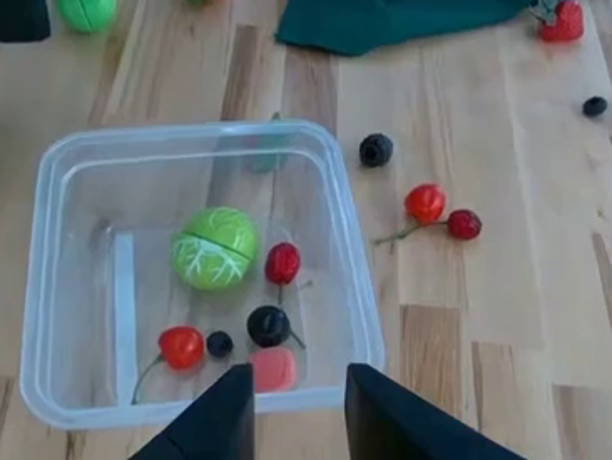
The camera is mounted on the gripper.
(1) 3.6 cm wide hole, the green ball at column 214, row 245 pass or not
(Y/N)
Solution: N
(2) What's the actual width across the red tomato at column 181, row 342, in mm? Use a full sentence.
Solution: The estimated width of the red tomato at column 181, row 342 is 25 mm.
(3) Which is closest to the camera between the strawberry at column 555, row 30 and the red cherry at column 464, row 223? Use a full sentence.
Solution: Checking the strawberry at column 555, row 30 against the red cherry at column 464, row 223, the one with less depth is the red cherry.
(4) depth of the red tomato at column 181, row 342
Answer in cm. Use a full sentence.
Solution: From the lens, the red tomato at column 181, row 342 is about 30.7 cm away.
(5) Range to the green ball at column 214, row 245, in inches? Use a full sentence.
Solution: The green ball at column 214, row 245 lies at roughly 12.1 in from the camera.
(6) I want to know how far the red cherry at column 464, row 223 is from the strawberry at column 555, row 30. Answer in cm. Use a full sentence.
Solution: In the real scene, the red cherry at column 464, row 223 and the strawberry at column 555, row 30 are separated by 22.8 cm, point to point.
